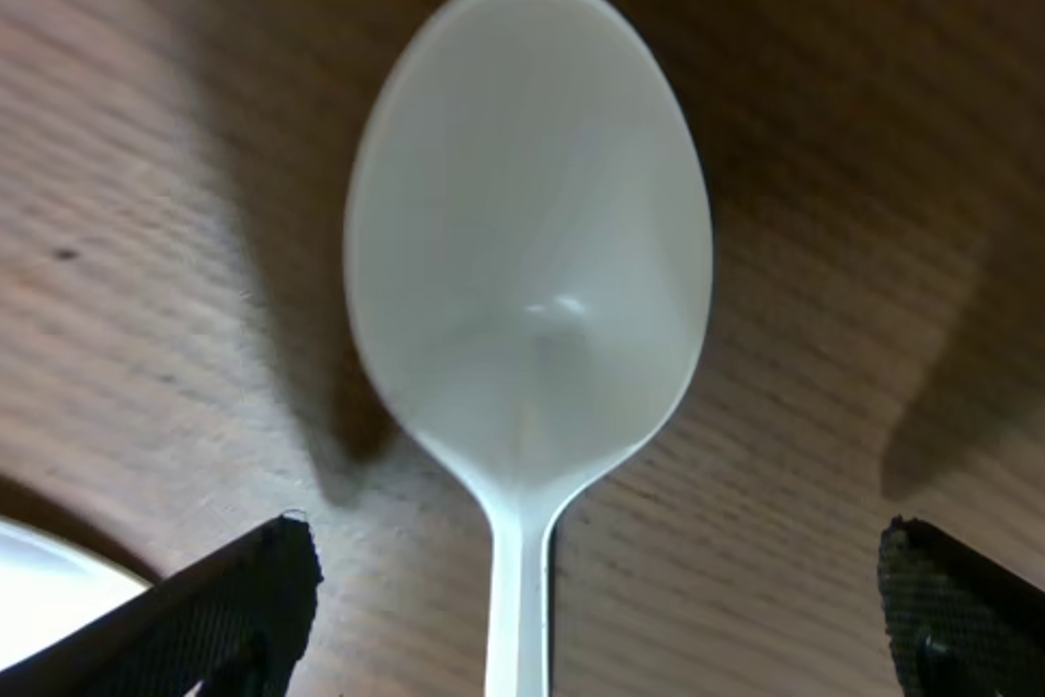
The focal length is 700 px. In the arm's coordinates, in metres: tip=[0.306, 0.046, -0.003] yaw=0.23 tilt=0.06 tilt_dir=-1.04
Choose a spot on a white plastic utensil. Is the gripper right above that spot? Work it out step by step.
White plastic utensil: at (530, 208)
Spot straight below the gripper: (582, 505)
Gap right in the image ≈ -0.006 m
Gap up in the image ≈ 0.050 m
Image right, in the arm's axes = (cos(yaw), sin(yaw)) = (cos(0.23), sin(0.23)) = (0.974, 0.228)
Image up, in the arm's axes = (-sin(yaw), cos(yaw)) = (-0.228, 0.974)
Move = gap right * image right + gap up * image up = -0.006 * (0.974, 0.228) + 0.050 * (-0.228, 0.974) = (-0.017, 0.047) m
Goal = tip + move = (0.306, 0.046) + (-0.017, 0.047) = (0.289, 0.093) m
Length of the move = sqrt((-0.017)^2 + 0.047^2) = 0.050 m
Lined up (within 0.02 m)? 0.050 >= 0.02, so no
